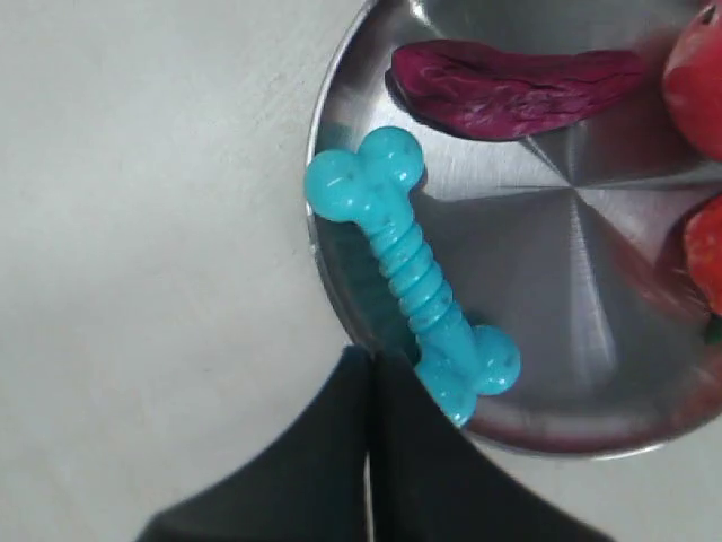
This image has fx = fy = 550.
Depth to the spot at (122, 182), please. Roughly is fine. Answer: 265 millimeters
Depth to the spot at (684, 277), please. Roughly is fine. Answer: 287 millimeters
Depth to the spot at (404, 390), please. Roughly is fine. Answer: 96 millimeters
Depth to the spot at (270, 128), please. Roughly is fine. Answer: 268 millimeters
Depth to the spot at (667, 407), please. Roughly is fine. Answer: 290 millimeters
